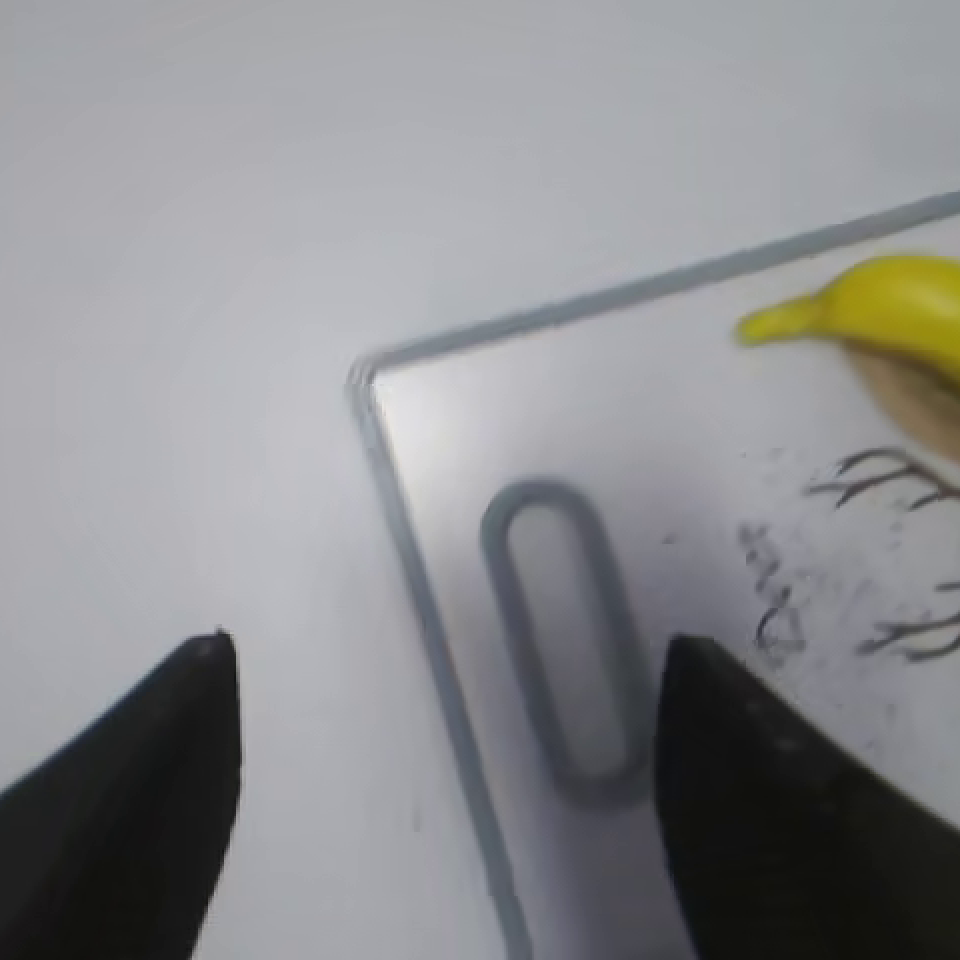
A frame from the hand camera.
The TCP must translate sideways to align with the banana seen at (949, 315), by 14.7 cm right.
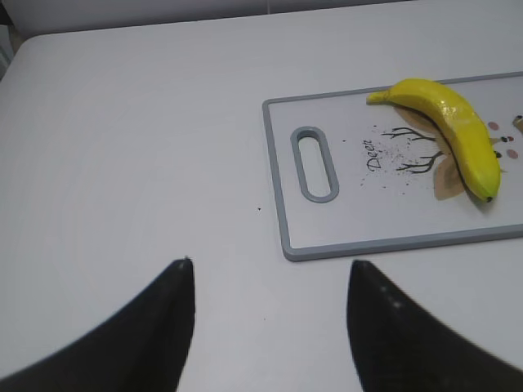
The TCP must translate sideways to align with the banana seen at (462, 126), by 20.4 cm right.
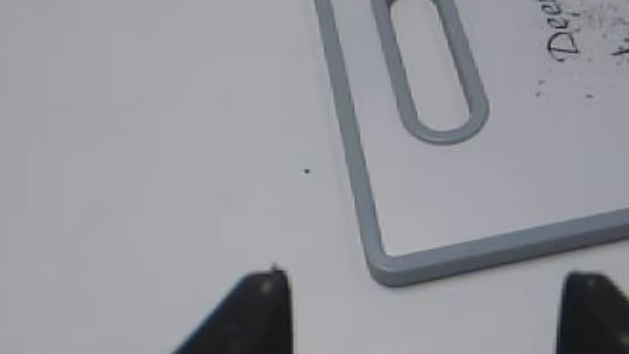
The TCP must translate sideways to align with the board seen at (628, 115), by 9.4 cm right.
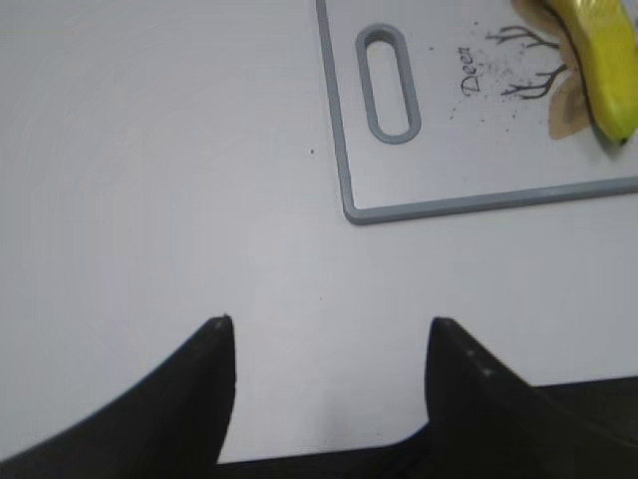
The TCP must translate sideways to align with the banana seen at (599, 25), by 20.1 cm right.
